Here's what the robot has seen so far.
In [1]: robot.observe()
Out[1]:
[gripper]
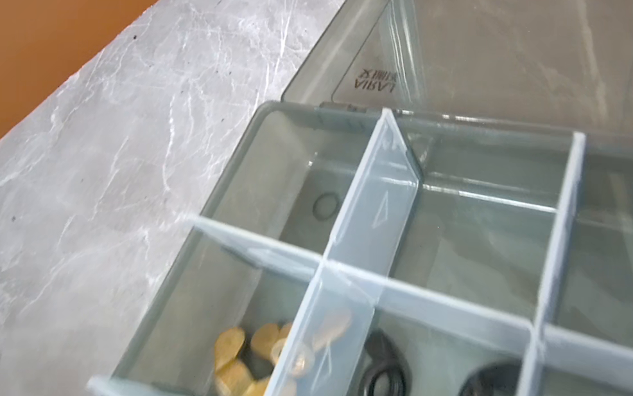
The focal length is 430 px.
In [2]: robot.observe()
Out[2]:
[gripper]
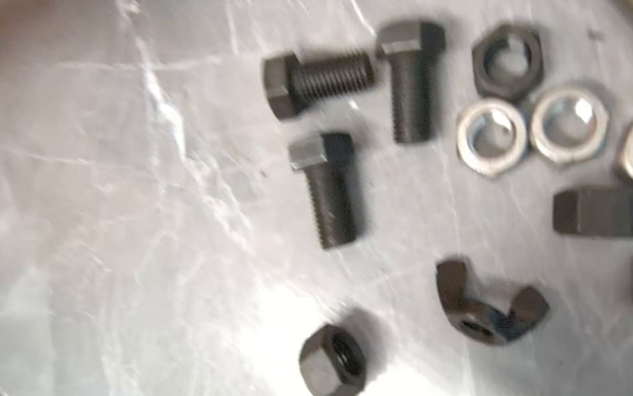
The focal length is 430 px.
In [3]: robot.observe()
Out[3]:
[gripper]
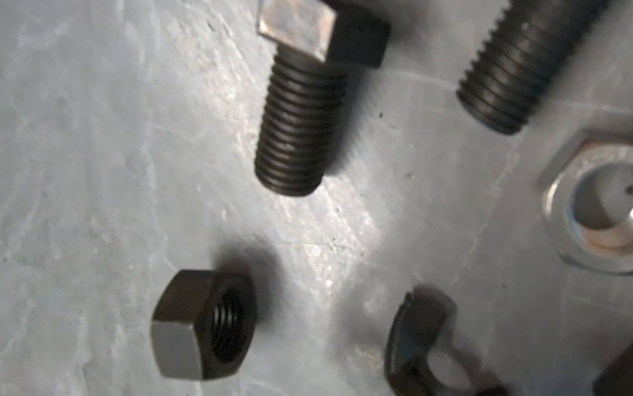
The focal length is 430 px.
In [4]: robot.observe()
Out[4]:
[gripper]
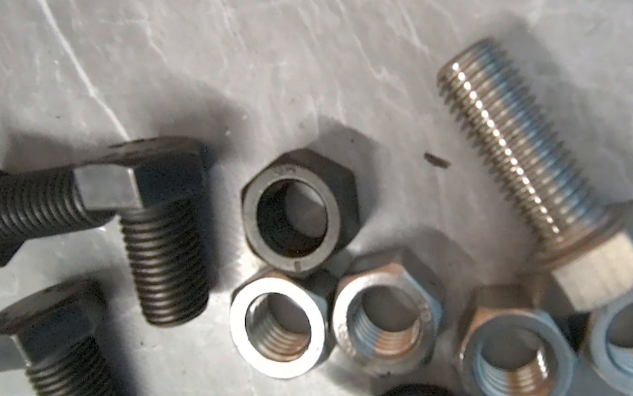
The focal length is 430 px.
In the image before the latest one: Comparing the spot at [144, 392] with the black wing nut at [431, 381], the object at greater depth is the spot at [144, 392].
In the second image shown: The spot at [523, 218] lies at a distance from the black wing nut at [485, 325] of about four centimetres.
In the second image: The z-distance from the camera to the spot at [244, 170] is twenty centimetres.
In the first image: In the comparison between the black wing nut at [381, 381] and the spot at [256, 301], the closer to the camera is the black wing nut at [381, 381].
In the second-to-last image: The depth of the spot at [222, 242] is twelve centimetres.
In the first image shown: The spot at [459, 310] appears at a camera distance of thirteen centimetres.
